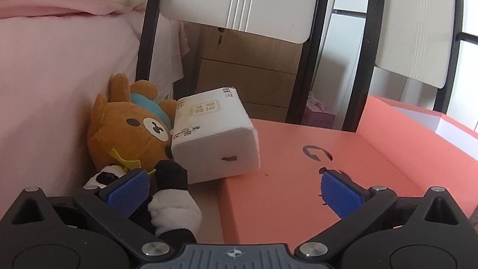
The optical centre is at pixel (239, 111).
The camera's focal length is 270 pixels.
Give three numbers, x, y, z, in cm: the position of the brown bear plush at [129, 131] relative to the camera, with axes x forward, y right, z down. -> (24.3, -10.0, 2.3)
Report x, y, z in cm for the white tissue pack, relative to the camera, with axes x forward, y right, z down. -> (26.1, -1.9, 2.8)
